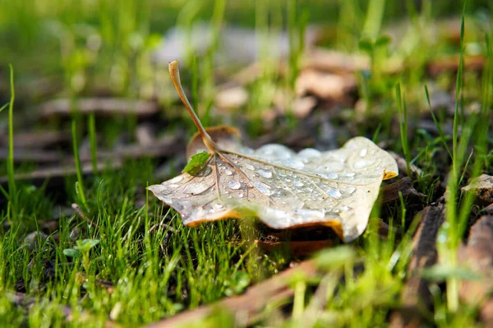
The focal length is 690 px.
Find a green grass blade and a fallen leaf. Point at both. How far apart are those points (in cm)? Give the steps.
Green grass blade: at (11, 144), depth ≈ 20.8 cm
Fallen leaf: at (277, 182), depth ≈ 19.1 cm
Offset across the image ≈ 8.1 cm
Depth offset = 20.8 - 19.1 = 1.7 cm
Total distance = √(offset across the image² + depth offset²) = √(8.1² + 1.7²) = 8.3 cm
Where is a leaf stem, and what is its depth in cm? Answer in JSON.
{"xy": [189, 107], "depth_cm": 19.8}
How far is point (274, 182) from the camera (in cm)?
19.1
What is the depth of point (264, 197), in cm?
18.4
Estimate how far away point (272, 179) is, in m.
0.192
